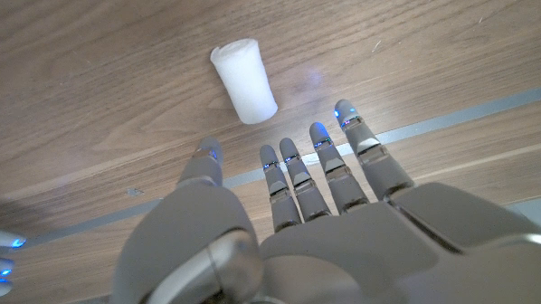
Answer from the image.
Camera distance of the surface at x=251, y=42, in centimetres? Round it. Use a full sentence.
Relative to the camera, the surface at x=251, y=42 sits at a depth of 14 cm.
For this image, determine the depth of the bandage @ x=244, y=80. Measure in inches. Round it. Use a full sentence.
In this image, the depth of the bandage @ x=244, y=80 is roughly 6 in.
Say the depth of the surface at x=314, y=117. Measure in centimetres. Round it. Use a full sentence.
The surface at x=314, y=117 appears at a camera distance of 21 cm.
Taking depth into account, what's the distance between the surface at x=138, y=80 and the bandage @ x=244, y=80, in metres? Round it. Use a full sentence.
Measured point to point, the surface at x=138, y=80 and the bandage @ x=244, y=80 are 0.09 m apart.
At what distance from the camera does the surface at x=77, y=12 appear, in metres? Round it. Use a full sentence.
The distance from the camera to the surface at x=77, y=12 is 0.14 m.
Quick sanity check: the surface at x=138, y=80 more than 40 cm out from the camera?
no
